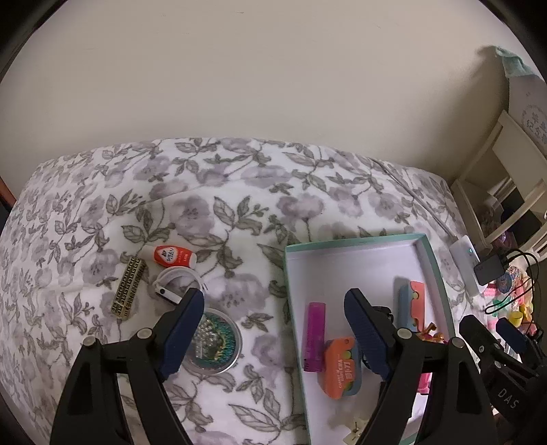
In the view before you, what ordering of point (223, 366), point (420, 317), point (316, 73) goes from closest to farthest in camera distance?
1. point (223, 366)
2. point (420, 317)
3. point (316, 73)

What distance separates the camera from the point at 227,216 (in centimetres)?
28.2

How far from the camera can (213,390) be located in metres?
0.174

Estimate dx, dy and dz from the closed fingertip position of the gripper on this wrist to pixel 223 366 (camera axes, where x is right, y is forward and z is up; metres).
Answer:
(-0.046, 0.035, -0.087)

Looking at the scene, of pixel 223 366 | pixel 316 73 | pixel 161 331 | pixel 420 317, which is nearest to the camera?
pixel 161 331

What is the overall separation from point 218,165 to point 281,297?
23.3 cm

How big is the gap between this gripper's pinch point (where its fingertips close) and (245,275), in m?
0.119

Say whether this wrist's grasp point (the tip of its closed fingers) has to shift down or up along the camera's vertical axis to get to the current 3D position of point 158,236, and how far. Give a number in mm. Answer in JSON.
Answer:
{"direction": "up", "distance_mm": 34}

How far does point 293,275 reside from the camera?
246mm

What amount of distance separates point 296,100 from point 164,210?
0.288 meters

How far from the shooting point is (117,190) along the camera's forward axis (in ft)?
0.960

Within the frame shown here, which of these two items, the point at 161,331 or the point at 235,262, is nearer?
the point at 161,331

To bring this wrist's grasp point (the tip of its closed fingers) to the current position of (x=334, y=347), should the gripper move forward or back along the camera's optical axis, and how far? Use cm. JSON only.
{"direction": "forward", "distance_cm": 5.8}

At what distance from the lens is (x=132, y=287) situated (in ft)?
0.689

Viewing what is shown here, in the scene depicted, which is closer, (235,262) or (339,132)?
(235,262)

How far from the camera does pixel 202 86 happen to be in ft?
0.951

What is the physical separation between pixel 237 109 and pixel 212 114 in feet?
0.162

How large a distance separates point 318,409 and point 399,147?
1.627 ft

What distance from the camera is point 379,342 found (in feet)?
0.226

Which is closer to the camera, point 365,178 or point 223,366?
point 223,366

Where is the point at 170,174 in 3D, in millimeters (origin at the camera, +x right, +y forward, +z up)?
(-173, 315, 103)

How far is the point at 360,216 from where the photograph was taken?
11.93 inches

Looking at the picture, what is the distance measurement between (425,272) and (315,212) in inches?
7.92

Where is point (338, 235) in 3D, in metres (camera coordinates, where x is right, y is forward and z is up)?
(0.091, 0.282, 0.000)

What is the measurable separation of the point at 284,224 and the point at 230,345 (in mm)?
169

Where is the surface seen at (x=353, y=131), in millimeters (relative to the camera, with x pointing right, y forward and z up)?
(159, 359, 206)

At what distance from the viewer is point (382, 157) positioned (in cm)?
40.1
